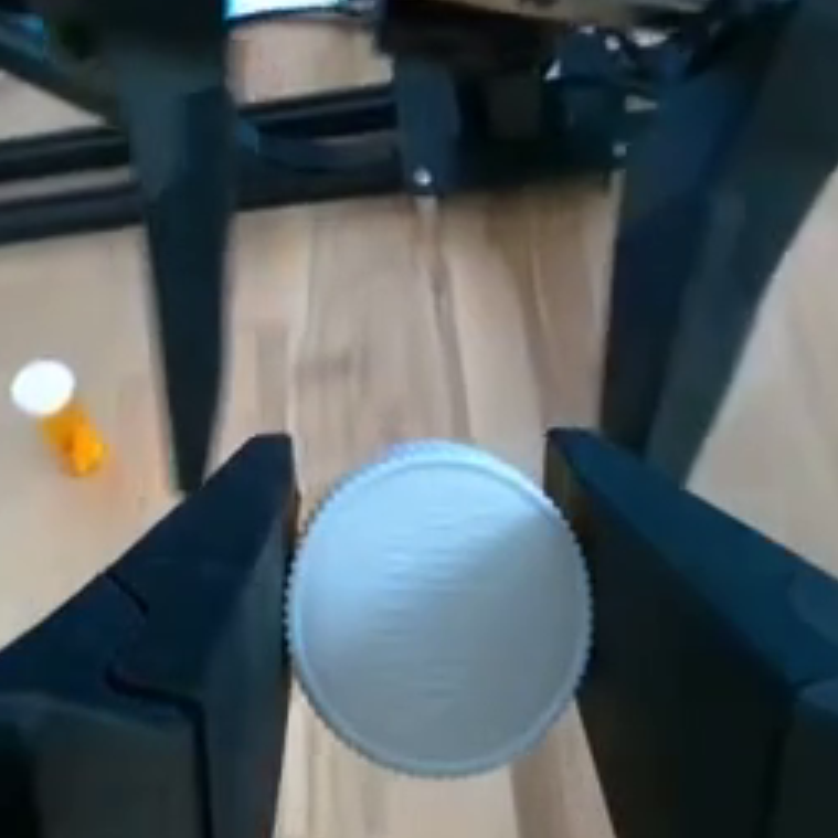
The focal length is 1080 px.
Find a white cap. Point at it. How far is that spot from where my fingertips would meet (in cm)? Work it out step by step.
Where the fingertips would meet: pixel (433, 477), depth: about 10.9 cm
White cap: pixel (435, 591), depth: about 9.0 cm
Ahead = object depth - fingertip depth = 9.0 - 10.9 = -1.9 cm
Right of the fingertips: about -0.2 cm
Down from the fingertips: about 0.6 cm
Straight-line distance = sqrt(ahead^2 + right^2 + down^2) = sqrt((-1.9)^2 + (-0.2)^2 + 0.6^2) = 2.0 cm
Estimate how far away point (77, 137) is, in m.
0.649
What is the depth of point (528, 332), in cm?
52.5
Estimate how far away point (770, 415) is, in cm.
47.6
